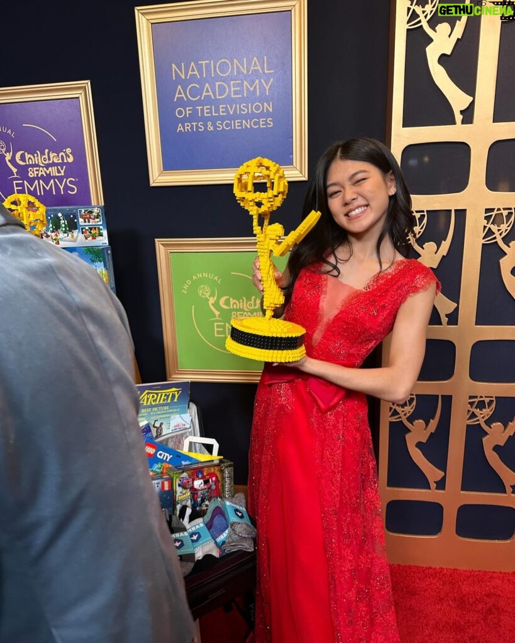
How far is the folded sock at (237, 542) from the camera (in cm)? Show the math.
Edges: (222, 546), (254, 546)
Physical size ~ 9.1 cm
Size in pixels = 254 - 222 = 32 px
Focal length ~ 430 px
Distance from the camera = focal length * physical size / size in pixels = 430 * 9.1 / 32 = 122.3 cm
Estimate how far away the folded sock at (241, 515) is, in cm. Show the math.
Edges: (238, 493), (254, 538)
Physical size ~ 14.5 cm
Size in pixels = sqrt((254 - 238)**2 + (538 - 493)**2) = 48 px
Distance from the camera = focal length * physical size / size in pixels = 430 * 14.5 / 48 = 129.9 cm
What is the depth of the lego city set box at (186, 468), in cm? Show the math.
Edges: (141, 420), (230, 501)
Physical size ~ 37.0 cm
Size in pixels = sqrt((230 - 141)**2 + (501 - 420)**2) = 120 px
Distance from the camera = focal length * physical size / size in pixels = 430 * 37.0 / 120 = 132.6 cm
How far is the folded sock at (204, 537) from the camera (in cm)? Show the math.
Edges: (199, 518), (209, 555)
Physical size ~ 11.0 cm
Size in pixels = sqrt((209 - 199)**2 + (555 - 518)**2) = 38 px
Distance from the camera = focal length * physical size / size in pixels = 430 * 11.0 / 38 = 124.5 cm
